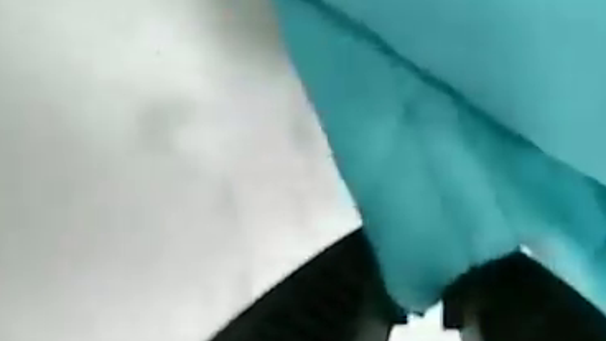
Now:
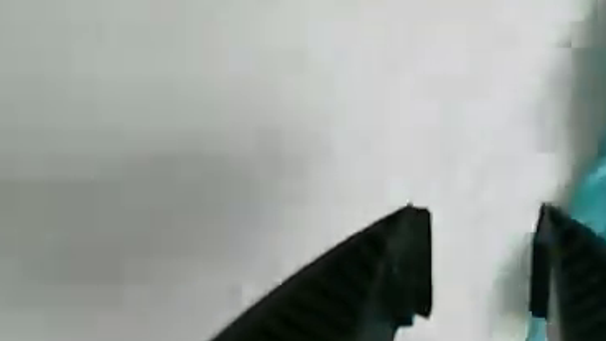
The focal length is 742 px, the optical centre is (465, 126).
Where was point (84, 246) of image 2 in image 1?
out of view
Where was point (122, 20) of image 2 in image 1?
out of view
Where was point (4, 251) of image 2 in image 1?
out of view
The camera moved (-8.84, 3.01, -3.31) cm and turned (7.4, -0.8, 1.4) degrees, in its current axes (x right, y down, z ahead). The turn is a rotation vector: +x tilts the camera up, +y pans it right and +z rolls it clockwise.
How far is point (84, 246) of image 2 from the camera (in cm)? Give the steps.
In image 1: out of view, so can't triangulate
Depth ≈ 19.4 cm
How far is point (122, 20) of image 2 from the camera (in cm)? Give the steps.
In image 1: out of view, so can't triangulate
Depth ≈ 16.8 cm
